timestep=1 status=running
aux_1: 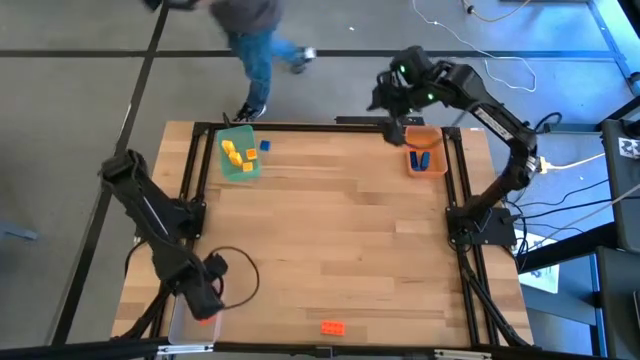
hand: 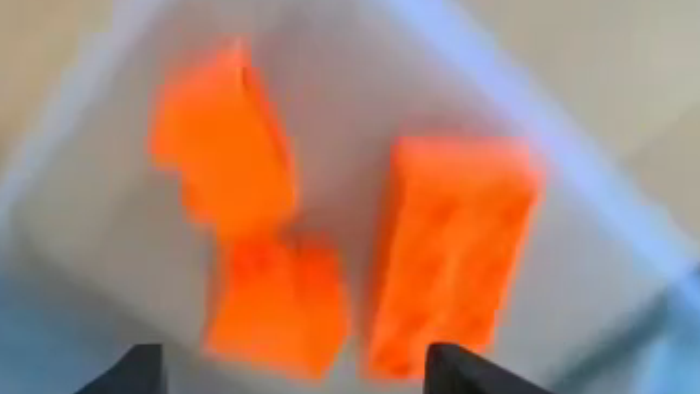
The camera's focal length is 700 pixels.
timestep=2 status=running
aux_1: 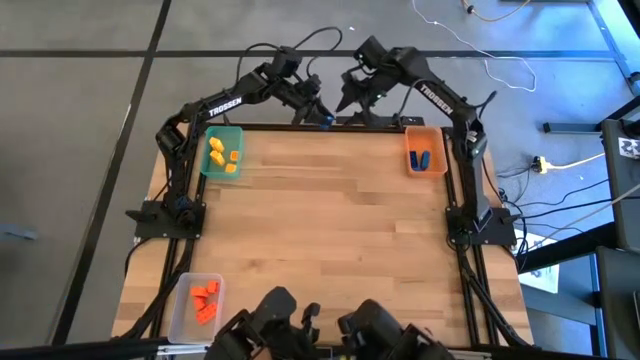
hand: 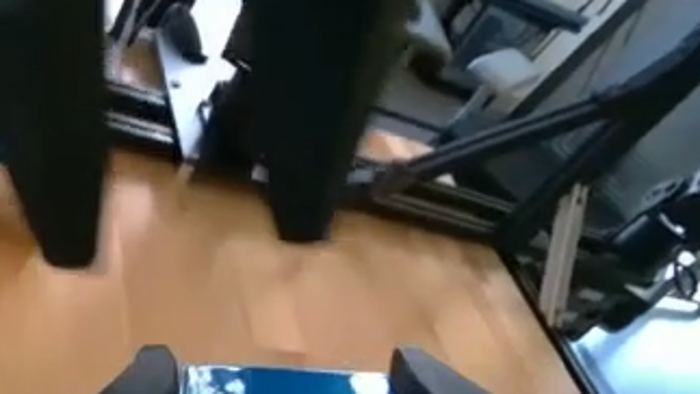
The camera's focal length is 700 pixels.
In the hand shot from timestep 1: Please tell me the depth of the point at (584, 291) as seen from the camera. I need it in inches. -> 8.6 inches.
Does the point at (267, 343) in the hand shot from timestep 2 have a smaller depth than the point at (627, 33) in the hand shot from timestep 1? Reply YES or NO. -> NO.
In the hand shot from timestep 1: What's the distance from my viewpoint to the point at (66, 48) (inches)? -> 6.3 inches.
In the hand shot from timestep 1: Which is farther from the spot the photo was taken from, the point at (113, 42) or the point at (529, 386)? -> The point at (113, 42).
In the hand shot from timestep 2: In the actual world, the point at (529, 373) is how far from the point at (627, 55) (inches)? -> 22.6 inches.
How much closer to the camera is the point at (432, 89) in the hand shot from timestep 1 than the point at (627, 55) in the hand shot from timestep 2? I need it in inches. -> 36.9 inches.
